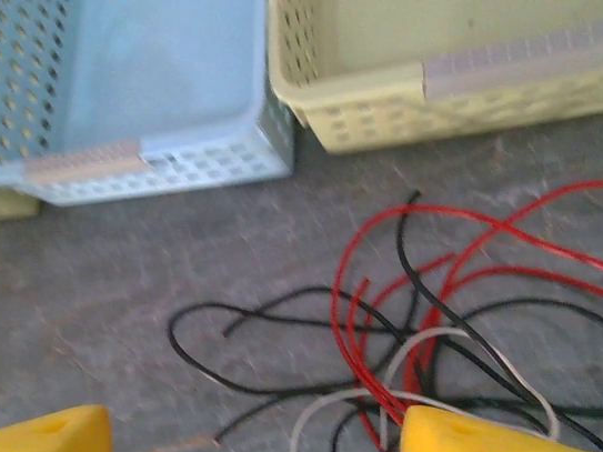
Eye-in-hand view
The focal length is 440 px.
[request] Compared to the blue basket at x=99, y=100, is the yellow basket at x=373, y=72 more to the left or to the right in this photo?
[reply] Right.
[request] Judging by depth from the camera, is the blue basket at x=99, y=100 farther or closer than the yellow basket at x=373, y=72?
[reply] Farther.
